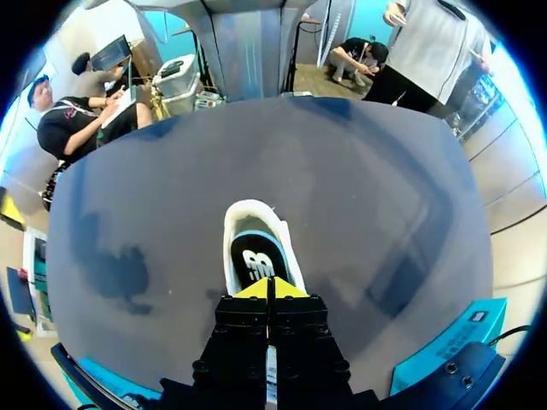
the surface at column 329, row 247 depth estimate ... 27.0 cm
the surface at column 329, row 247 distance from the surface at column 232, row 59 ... 67.1 cm
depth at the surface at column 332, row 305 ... 24.0 cm
